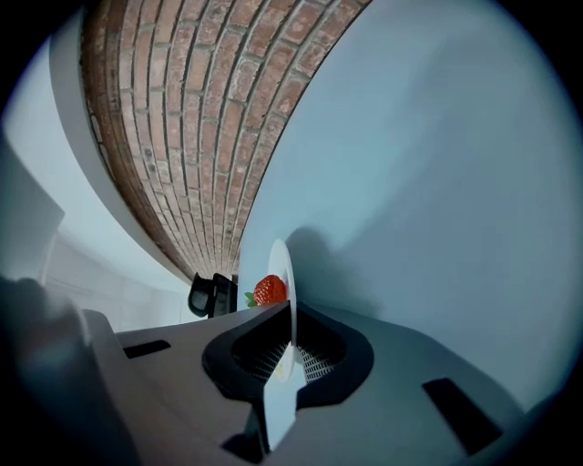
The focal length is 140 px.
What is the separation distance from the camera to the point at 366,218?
85 mm

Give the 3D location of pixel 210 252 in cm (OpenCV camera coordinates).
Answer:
(-66.0, 17.2, 100.1)

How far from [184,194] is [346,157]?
25.13 inches

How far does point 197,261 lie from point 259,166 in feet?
4.08

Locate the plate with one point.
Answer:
(280,268)

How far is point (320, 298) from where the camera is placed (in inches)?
4.47

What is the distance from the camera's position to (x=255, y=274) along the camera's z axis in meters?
0.35

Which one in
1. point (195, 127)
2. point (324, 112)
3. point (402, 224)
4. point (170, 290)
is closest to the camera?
point (402, 224)

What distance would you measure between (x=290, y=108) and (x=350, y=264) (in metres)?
0.38

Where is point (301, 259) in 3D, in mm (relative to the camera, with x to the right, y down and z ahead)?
(10, 32, 151)

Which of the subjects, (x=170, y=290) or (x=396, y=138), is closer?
(x=396, y=138)

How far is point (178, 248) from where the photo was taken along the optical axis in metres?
0.91

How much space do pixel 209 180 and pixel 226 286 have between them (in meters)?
0.83

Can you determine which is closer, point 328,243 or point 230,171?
point 328,243

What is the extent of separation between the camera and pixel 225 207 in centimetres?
58.8

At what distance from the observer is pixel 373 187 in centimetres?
8.2

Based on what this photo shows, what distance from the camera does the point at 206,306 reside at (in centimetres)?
74.3

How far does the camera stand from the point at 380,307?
6.5 centimetres
